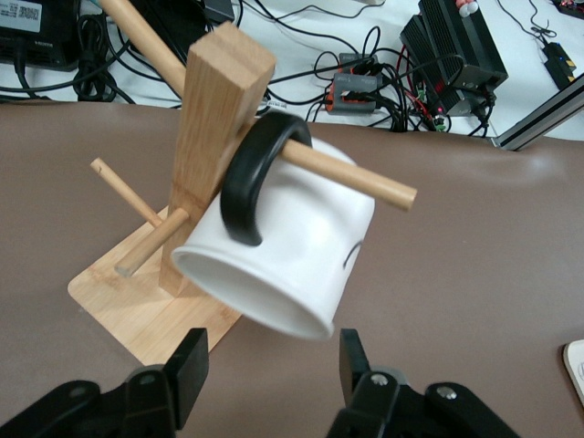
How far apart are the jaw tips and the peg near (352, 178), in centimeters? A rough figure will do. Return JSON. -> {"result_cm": 9}
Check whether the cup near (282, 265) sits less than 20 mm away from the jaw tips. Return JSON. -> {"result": false}
